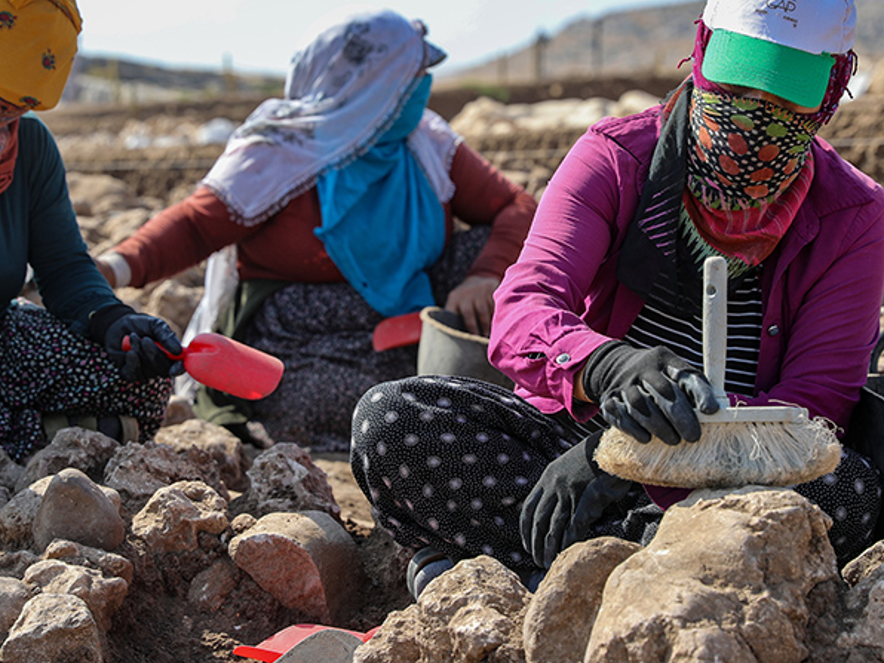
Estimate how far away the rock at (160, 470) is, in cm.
270.1
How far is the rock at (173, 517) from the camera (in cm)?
243.9
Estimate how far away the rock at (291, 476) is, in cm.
275.0
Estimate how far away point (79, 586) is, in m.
2.105
